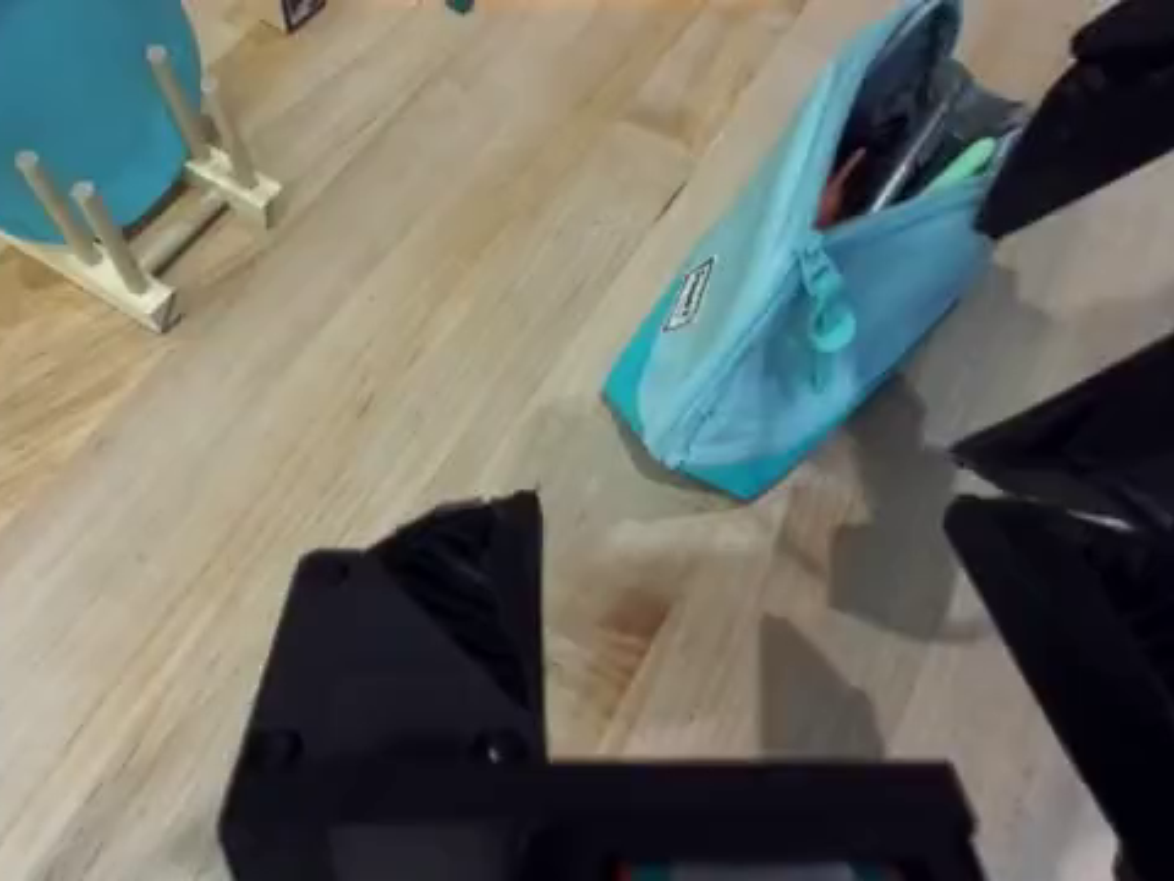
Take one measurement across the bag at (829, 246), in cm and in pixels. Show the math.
Real span ≈ 9.2 cm
Edges: (749, 187), (933, 324)
Span in the image = √((933 − 749)² + (324 − 187)²) = 229 px
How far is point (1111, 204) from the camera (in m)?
0.439
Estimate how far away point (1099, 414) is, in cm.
21.4
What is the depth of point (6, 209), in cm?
32.9
